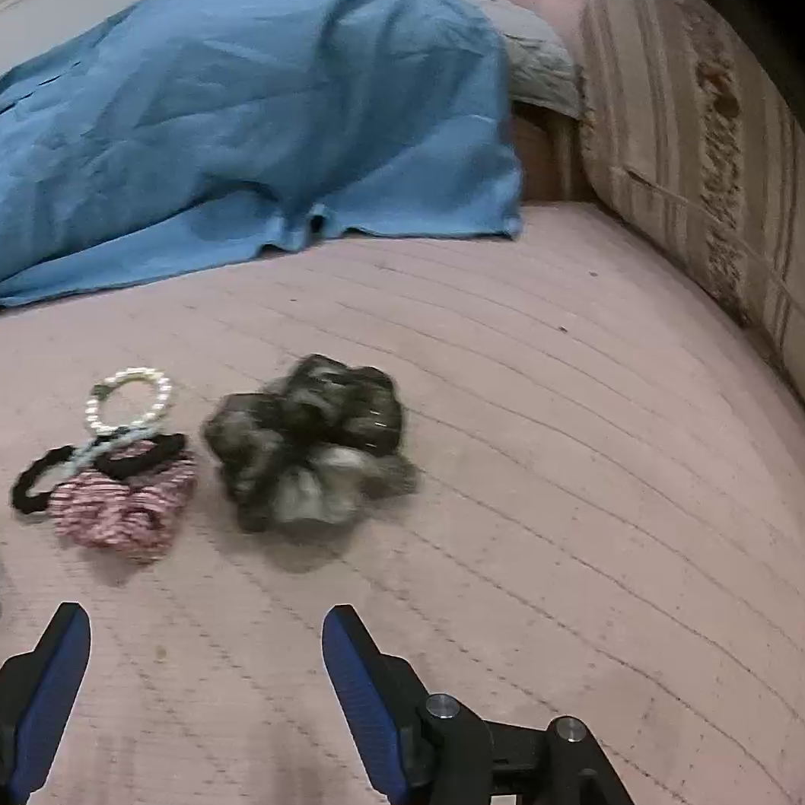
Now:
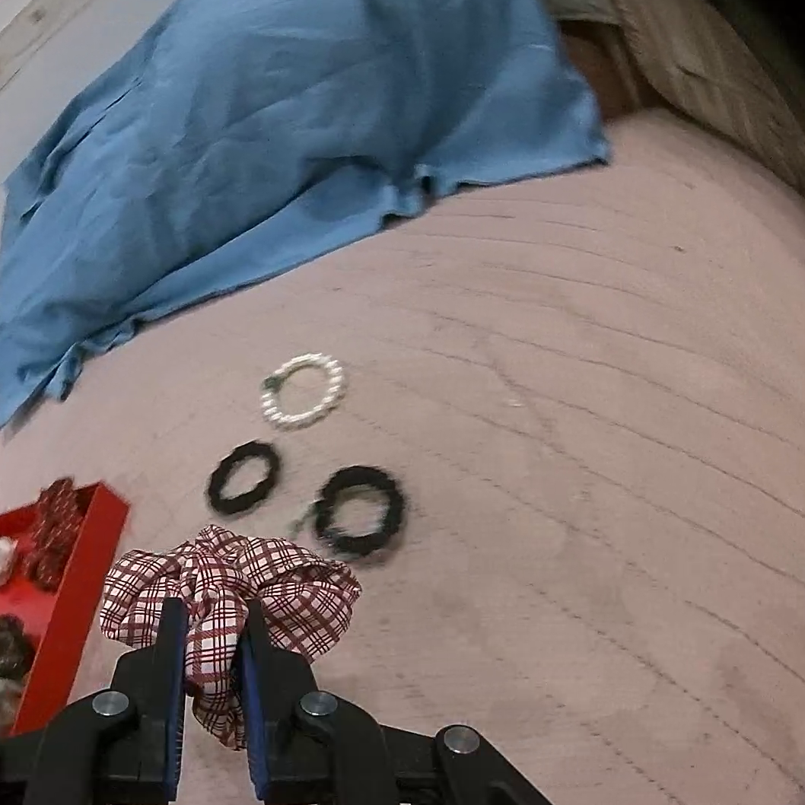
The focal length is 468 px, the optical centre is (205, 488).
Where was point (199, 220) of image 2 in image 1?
[81, 215]
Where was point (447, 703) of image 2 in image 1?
[217, 747]
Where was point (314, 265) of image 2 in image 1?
[179, 281]
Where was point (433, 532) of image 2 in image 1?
[225, 567]
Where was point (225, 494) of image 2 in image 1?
[30, 494]
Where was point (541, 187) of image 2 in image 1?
[433, 247]
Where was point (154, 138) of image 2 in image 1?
[66, 124]
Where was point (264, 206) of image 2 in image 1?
[149, 214]
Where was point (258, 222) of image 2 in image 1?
[138, 228]
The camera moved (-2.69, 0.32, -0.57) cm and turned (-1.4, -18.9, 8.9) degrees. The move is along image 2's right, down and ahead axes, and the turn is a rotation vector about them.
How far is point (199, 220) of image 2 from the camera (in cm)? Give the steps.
Match in image 1: (81, 215)
Lens distortion: too large to triangulate
Depth by eye ≈ 48.7 cm
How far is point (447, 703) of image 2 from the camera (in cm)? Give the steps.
Match in image 1: (217, 747)
Lens distortion: too large to triangulate
Depth by eye ≈ 15.9 cm
